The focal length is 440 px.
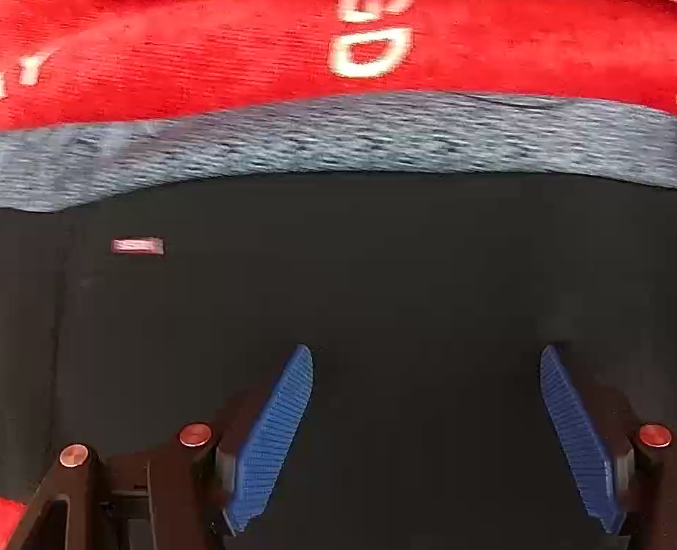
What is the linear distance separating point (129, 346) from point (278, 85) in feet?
0.43

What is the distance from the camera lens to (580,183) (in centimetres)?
14.9

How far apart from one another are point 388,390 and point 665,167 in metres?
0.14

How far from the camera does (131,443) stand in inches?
6.44

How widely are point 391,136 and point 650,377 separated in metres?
0.13

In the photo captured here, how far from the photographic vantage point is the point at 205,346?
0.17 metres

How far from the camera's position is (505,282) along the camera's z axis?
0.489ft

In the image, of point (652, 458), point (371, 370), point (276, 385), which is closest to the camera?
point (652, 458)

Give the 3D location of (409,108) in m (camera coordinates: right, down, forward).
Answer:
(0.026, -0.063, 0.157)

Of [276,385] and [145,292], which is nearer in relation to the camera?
[276,385]

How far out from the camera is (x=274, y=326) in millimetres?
163

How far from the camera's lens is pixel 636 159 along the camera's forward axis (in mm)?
144

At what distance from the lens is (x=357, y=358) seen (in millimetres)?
155

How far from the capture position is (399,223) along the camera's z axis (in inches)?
6.34

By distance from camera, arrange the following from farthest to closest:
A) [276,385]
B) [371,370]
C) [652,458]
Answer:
[371,370]
[276,385]
[652,458]

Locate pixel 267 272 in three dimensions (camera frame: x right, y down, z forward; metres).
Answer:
(-0.027, 0.000, 0.168)

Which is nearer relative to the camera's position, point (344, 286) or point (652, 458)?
point (652, 458)

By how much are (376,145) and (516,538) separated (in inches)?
6.05

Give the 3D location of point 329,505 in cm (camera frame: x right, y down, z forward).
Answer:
(-0.6, 8.3, 14.5)

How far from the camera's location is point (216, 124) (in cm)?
17.0

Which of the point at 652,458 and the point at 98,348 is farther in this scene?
the point at 98,348

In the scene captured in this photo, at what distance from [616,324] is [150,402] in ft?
0.60

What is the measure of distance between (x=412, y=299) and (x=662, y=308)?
9.5 cm
